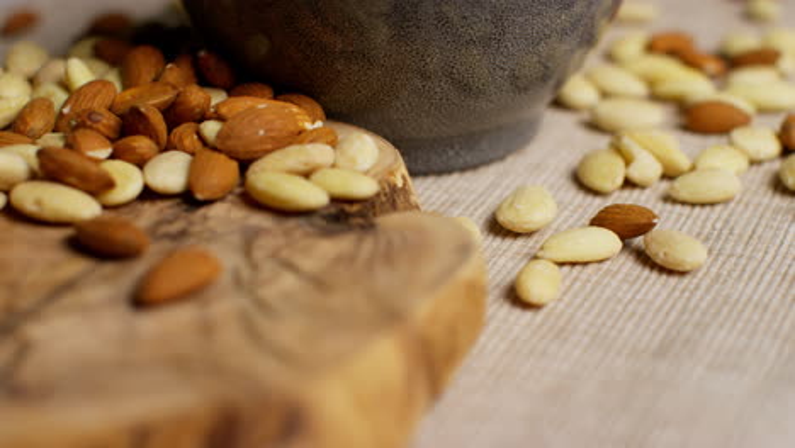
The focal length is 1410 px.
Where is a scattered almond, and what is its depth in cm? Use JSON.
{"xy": [179, 277], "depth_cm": 29.1}
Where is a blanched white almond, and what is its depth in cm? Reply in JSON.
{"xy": [53, 202], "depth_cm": 32.2}
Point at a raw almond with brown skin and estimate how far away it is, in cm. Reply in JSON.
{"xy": [262, 129], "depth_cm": 34.8}
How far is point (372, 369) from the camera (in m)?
0.273
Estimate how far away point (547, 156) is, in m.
0.424
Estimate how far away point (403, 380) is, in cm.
28.1
